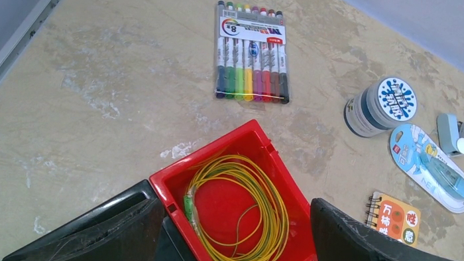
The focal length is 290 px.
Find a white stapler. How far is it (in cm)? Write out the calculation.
Pixel: (457, 132)
Edge pixels: (456, 120), (456, 155)
Apparent size = 155 - 120 = 35 px
Actual size: about 5.5 cm
Depth = focal length * actual size / apparent size = 290 * 5.5 / 35 = 45.6 cm
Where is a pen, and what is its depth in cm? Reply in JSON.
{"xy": [284, 84], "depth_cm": 38.4}
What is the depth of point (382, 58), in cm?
45.7
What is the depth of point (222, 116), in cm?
36.6
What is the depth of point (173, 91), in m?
0.356
